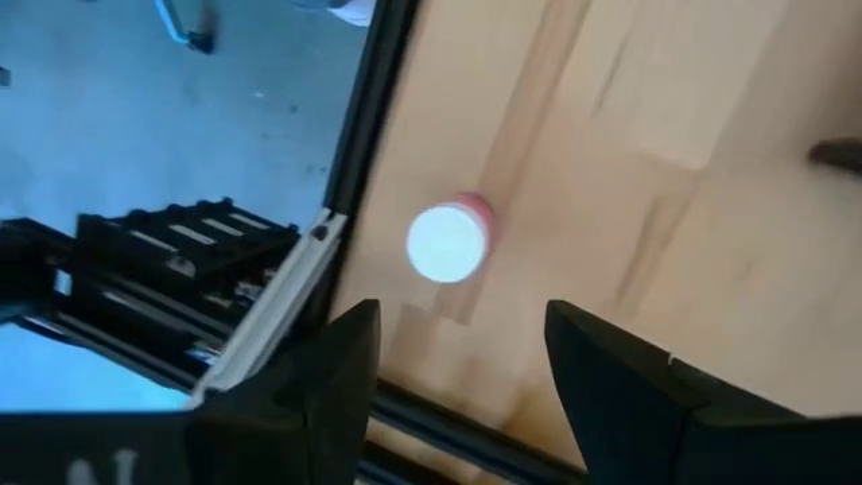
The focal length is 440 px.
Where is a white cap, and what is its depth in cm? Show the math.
Position in the image: (447, 237)
Endpoints: (407, 243), (486, 243)
Size in the image = 486 - 407 = 79 px
Real size ≈ 3.9 cm
Depth = focal length * real size / size in the image = 440 * 3.9 / 79 = 21.7 cm
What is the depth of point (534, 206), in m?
0.28
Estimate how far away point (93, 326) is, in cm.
34.7
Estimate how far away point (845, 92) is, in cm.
22.7
